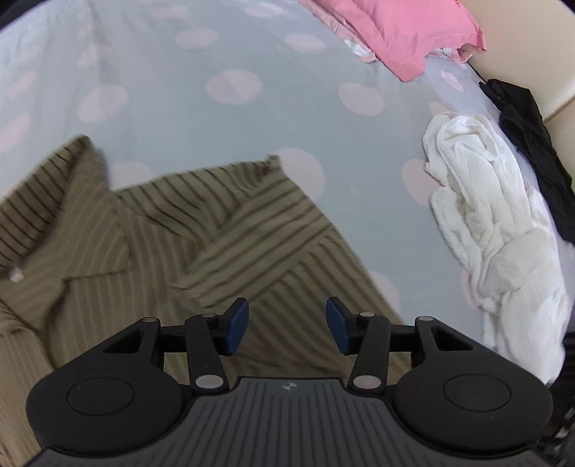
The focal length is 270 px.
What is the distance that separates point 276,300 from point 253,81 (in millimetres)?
269

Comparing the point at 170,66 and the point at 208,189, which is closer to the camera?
the point at 208,189

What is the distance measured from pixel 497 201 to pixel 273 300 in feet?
0.986

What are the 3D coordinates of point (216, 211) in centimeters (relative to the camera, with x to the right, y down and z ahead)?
(-6.5, -2.3, 22.6)

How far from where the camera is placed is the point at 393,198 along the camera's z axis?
11.31 inches

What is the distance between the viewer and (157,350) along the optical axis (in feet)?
0.251

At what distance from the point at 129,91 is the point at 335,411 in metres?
0.376

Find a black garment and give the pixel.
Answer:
(531, 151)

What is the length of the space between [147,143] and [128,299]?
0.528 feet

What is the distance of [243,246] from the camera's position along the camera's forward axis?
0.740ft

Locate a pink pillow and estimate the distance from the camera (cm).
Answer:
(402,32), 37.3 cm

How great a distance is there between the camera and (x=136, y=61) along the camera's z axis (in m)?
0.276

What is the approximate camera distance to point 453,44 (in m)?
0.421

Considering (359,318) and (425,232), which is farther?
(425,232)

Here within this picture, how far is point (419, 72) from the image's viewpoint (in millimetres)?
398

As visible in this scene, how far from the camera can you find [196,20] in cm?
33.4

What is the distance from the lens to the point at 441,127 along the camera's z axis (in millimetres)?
308

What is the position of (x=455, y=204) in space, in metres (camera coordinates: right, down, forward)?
(0.204, -0.041, 0.286)

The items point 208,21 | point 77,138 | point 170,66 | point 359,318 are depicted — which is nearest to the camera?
point 359,318
